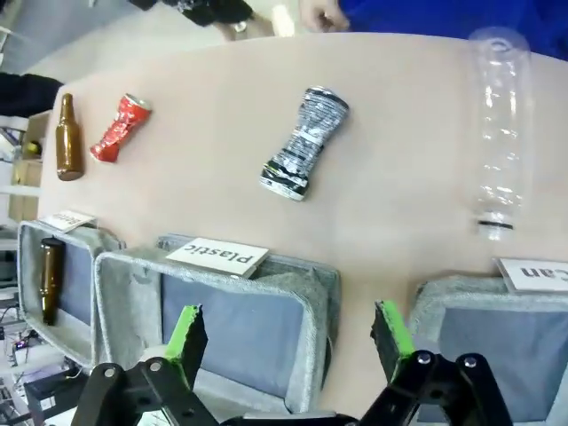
(1) distance camera point (358, 373)
Give it in cm. Leave out the unit.
Solution: 35.9
(2) Point (279, 390) vs point (469, 104): how much deeper into the scene is the first? Give it in cm. Leave out the unit.
Solution: 6.4
(3) Taking 20 cm as the threshold, is point (444, 68) beyond it from the camera?
Solution: Yes.
(4) is the camera less than 48 cm away from point (556, 296)
Solution: Yes.
(5) Is point (134, 407) nearer to the camera than point (154, 277), or the other way round?
Solution: point (134, 407)
